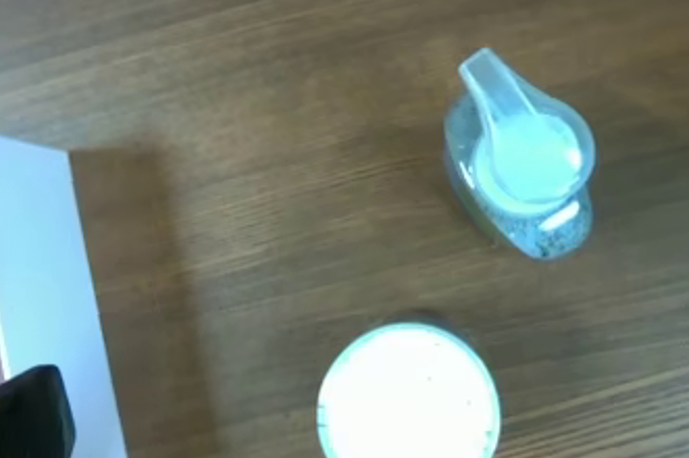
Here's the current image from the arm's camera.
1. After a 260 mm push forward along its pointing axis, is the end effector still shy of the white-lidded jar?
No
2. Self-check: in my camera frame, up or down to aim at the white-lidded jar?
Down
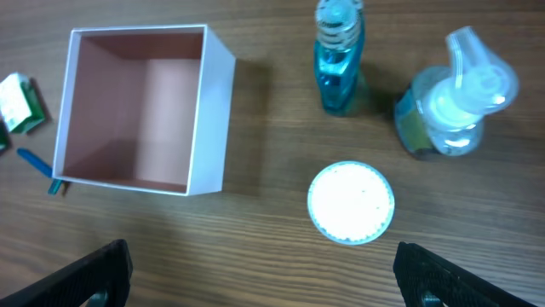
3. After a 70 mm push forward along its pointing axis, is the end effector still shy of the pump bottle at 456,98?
Yes
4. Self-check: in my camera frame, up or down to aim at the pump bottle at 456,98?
Up
